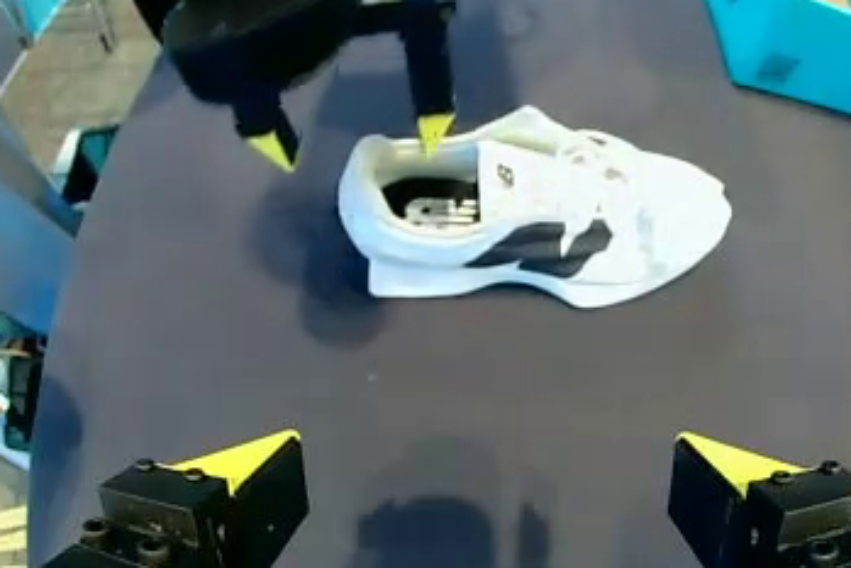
Relative to the camera, the shoe sits at a depth of 31.9 centimeters.
The width across the shoe works out to 12.7 centimeters.
